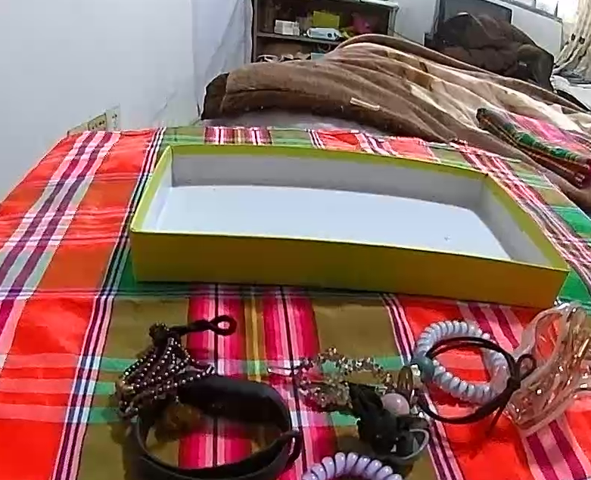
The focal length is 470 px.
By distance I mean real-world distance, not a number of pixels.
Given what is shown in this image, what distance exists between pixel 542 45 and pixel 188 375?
113.04 inches

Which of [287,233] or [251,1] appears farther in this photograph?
[251,1]

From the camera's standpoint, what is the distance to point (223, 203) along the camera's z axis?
1.151ft

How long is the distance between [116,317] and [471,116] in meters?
0.917

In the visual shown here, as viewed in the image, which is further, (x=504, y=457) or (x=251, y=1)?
(x=251, y=1)

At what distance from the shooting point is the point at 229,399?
182 millimetres

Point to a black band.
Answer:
[216,443]

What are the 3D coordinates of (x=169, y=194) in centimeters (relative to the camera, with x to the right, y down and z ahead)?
(-9.8, -3.8, 36.1)

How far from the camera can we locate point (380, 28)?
227.1cm

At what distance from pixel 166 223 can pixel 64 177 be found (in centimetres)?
14.1

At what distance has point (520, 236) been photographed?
339 millimetres

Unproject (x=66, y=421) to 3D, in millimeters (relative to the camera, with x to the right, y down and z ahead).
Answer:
(-99, 76, 172)

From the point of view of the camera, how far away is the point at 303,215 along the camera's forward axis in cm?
34.6

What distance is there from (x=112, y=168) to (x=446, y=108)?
0.700 metres

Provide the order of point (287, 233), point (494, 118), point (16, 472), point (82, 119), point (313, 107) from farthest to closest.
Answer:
point (82, 119) > point (494, 118) > point (313, 107) > point (287, 233) > point (16, 472)

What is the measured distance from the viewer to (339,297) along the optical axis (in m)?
0.265

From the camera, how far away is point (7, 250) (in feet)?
0.912

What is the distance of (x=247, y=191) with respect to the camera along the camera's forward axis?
37.1 centimetres
